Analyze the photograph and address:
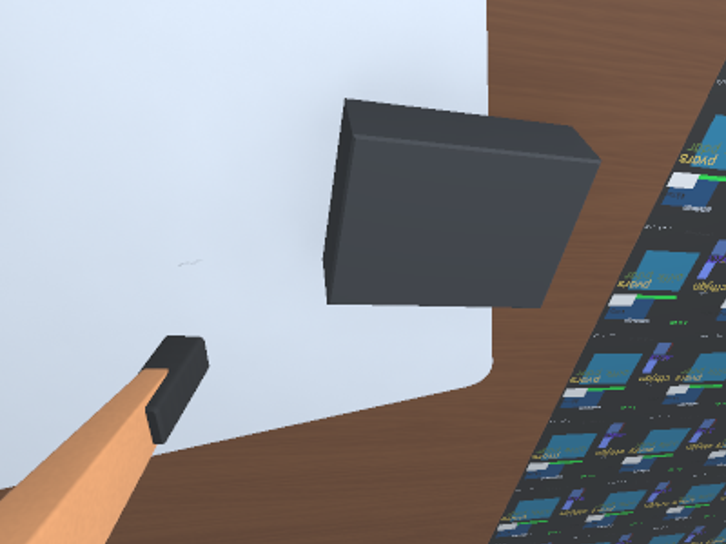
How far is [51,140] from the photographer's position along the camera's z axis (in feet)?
0.551

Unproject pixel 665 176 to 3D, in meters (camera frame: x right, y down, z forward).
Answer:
(0.105, -0.033, 0.197)

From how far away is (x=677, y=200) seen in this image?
1295mm

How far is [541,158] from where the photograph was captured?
159 millimetres

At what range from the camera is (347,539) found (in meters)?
0.319

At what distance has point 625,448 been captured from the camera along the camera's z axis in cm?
193.1

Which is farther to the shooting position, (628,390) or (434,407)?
(628,390)

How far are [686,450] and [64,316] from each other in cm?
225.5

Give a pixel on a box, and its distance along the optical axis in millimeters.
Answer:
[451,207], 166 millimeters

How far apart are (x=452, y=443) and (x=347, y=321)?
9.6cm

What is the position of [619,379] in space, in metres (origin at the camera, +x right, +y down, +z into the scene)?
(0.752, 0.317, 1.691)

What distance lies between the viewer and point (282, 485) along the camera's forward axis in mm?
281

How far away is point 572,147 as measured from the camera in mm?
166

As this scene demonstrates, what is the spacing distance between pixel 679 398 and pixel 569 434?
1.206 ft

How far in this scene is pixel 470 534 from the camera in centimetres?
33.6

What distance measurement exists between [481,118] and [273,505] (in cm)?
20.6
